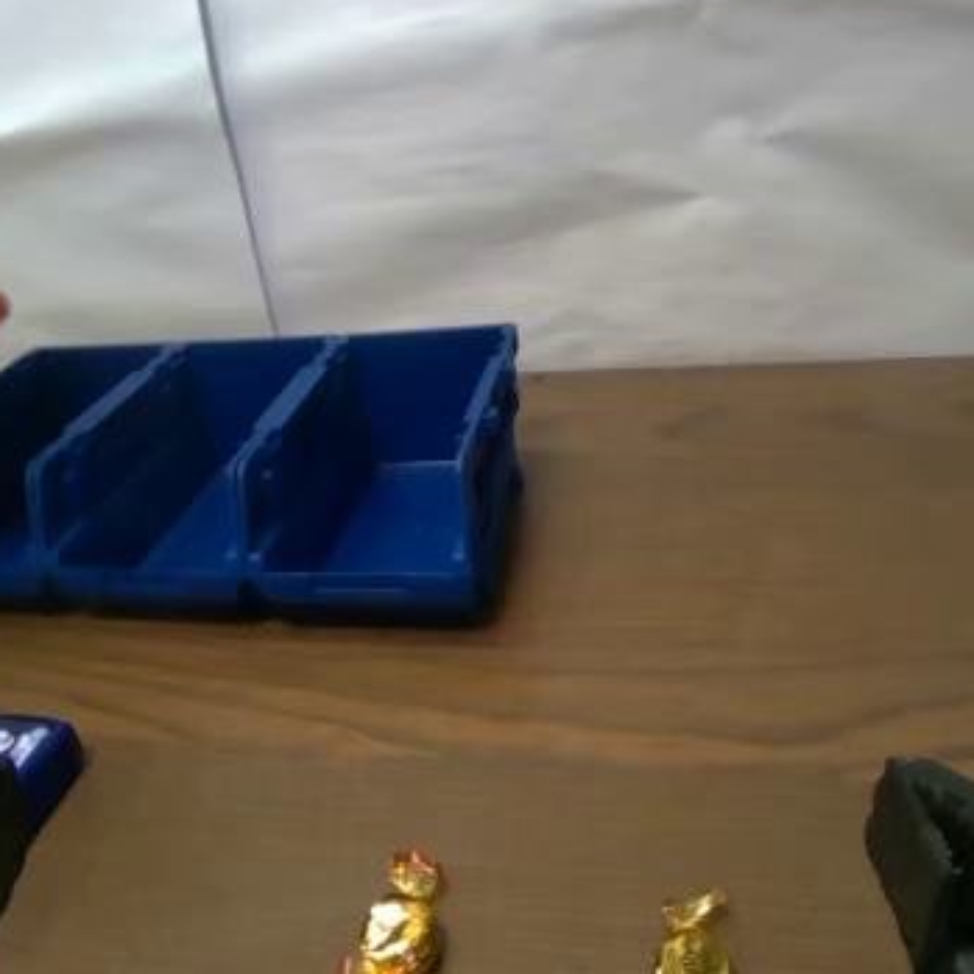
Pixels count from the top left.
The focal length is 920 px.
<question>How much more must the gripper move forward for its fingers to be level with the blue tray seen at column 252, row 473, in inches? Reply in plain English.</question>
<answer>Measured along the approach axis, the fingertips are short of the blue tray seen at column 252, row 473 by 10.6 inches.</answer>
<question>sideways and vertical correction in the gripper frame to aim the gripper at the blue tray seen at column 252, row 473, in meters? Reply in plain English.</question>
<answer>In the gripper frame, pointing the fingers straight at the blue tray seen at column 252, row 473 calls for a shift of 0.092 meters to the left and 0.108 meters down.</answer>
